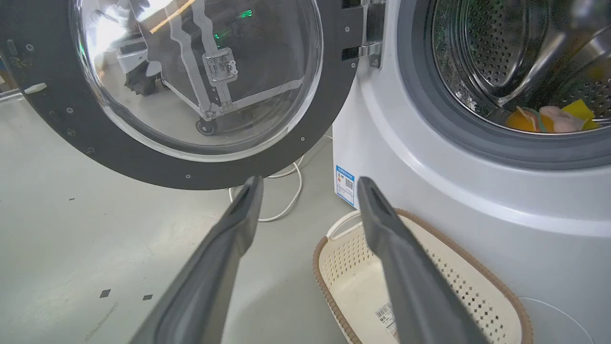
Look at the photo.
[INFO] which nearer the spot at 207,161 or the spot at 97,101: spot at 97,101
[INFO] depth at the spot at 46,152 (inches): 46.0
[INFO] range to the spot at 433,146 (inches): 15.7
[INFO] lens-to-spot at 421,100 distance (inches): 15.0
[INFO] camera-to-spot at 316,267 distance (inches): 15.9
